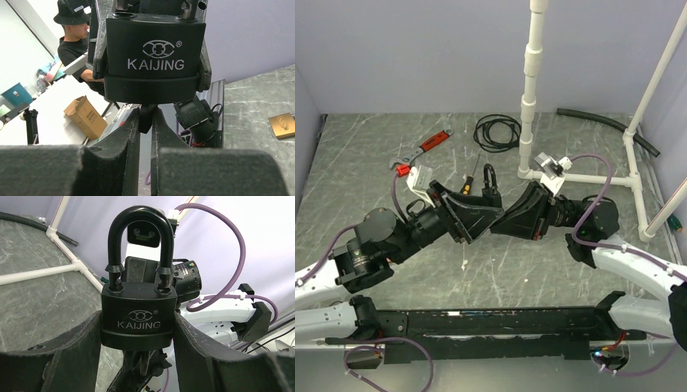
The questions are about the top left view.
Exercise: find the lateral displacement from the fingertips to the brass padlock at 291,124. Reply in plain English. That's 32.0 centimeters right.
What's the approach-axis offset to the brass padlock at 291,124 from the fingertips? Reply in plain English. 14.1 centimeters in the pointing direction.
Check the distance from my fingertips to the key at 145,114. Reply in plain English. 1.6 centimeters from the fingertips.
